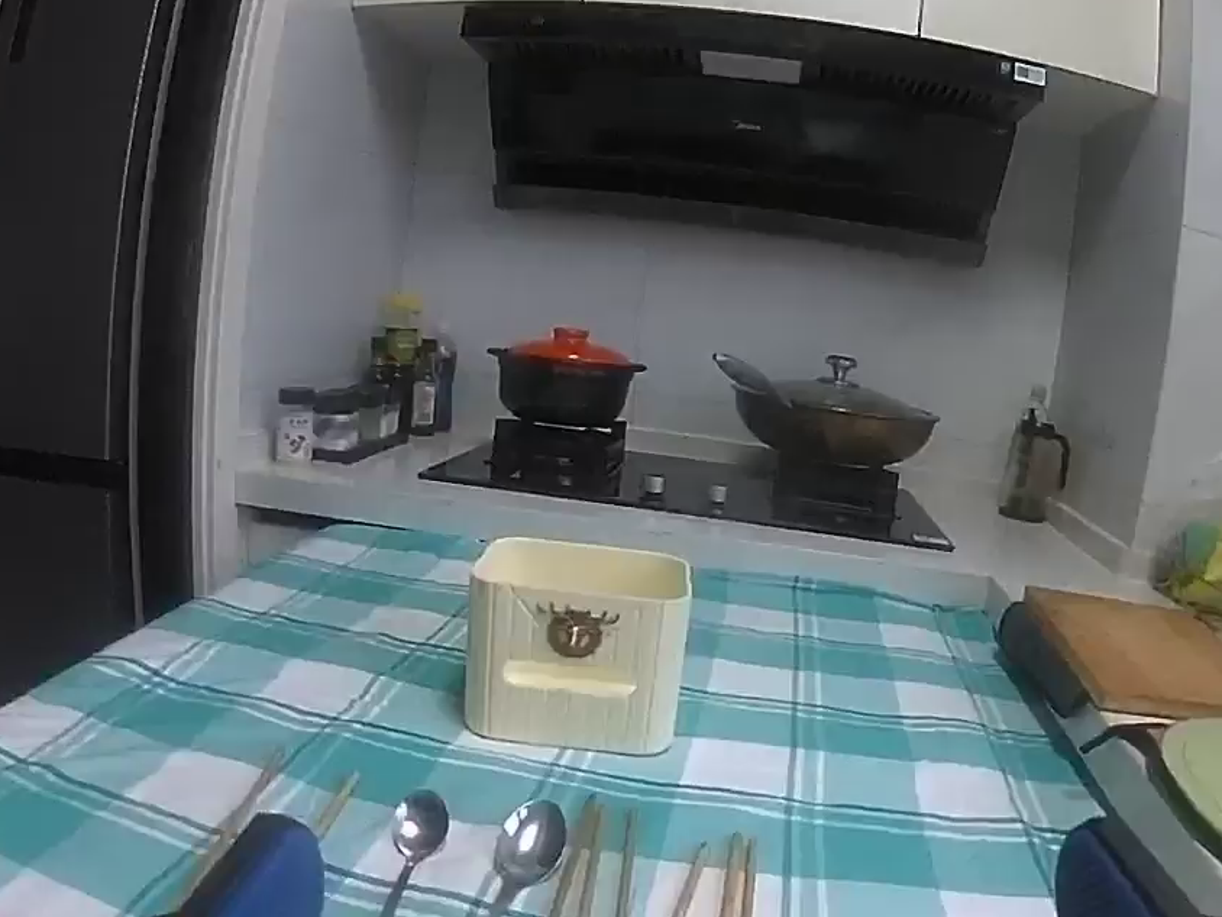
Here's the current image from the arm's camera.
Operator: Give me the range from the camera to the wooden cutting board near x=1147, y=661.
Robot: Maybe 73.2 cm.
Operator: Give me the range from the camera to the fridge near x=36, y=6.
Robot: Maybe 92.1 cm.
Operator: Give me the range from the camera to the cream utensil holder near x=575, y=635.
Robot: Maybe 61.8 cm.
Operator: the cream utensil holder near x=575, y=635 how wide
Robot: Something like 15.3 cm.
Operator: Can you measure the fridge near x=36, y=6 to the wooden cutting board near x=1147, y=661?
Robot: roughly 174.9 cm
